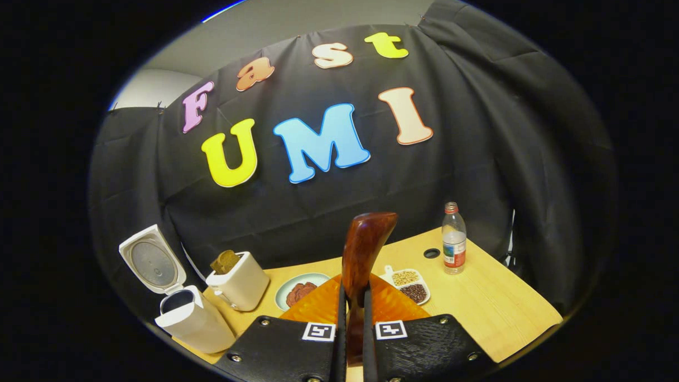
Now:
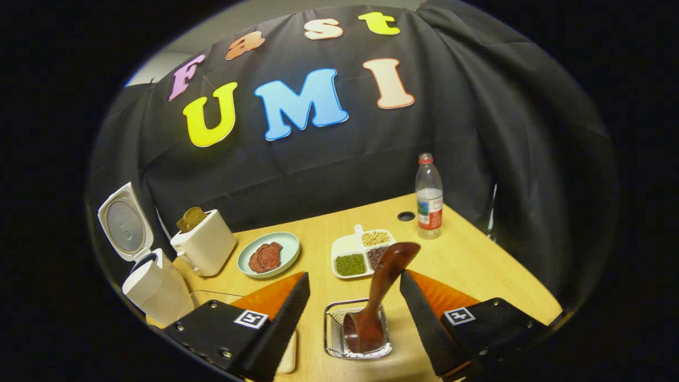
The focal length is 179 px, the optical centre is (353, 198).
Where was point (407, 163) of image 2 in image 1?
[430, 199]
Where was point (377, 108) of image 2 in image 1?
[398, 144]
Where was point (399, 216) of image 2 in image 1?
[425, 254]
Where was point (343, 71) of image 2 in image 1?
[360, 106]
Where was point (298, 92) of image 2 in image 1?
[317, 132]
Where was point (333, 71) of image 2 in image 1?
[351, 106]
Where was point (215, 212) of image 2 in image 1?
[248, 254]
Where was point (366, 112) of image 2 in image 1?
[386, 149]
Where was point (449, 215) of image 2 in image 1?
[471, 249]
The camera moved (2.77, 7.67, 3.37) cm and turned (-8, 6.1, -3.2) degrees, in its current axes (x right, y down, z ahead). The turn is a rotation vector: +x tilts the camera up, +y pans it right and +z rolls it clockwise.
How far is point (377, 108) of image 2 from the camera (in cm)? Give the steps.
In image 1: (398, 144)
Lens distortion: too large to triangulate
Depth by eye: about 62.5 cm
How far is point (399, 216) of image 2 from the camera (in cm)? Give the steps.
In image 1: (425, 254)
Lens distortion: too large to triangulate
Depth by eye: about 52.2 cm
